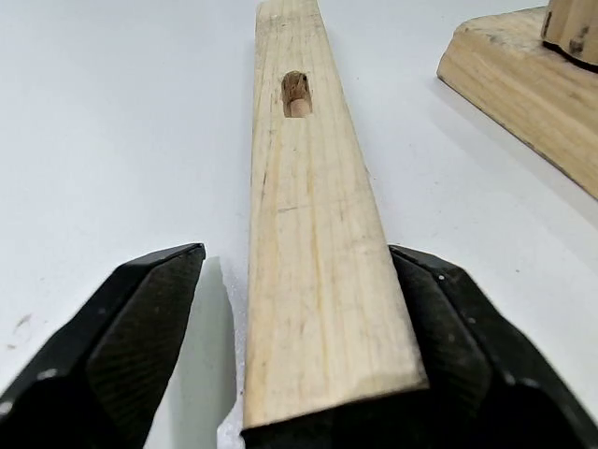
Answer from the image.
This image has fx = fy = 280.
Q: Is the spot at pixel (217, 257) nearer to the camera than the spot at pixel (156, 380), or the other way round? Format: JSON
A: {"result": "spot at pixel (156, 380)"}
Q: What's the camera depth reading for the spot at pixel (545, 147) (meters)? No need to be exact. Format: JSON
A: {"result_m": 0.12}
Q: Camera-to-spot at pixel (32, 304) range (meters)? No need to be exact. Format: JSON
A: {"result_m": 0.10}
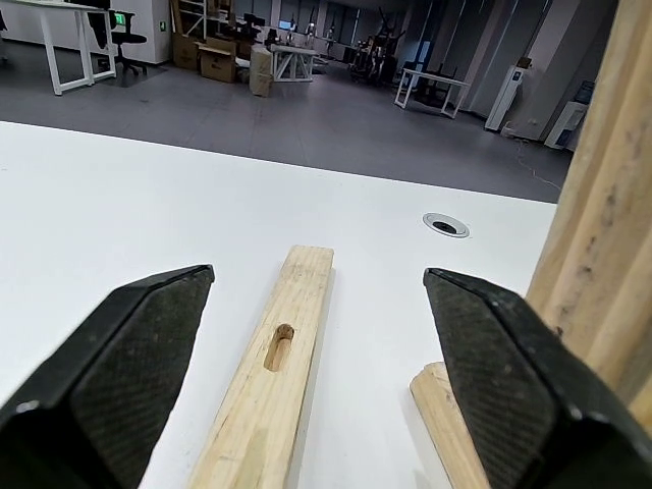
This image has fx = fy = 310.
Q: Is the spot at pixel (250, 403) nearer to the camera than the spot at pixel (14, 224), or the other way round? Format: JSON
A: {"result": "spot at pixel (250, 403)"}
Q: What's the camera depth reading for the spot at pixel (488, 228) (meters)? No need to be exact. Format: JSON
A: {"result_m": 0.42}
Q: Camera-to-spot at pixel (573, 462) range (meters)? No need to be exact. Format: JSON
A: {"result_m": 0.05}
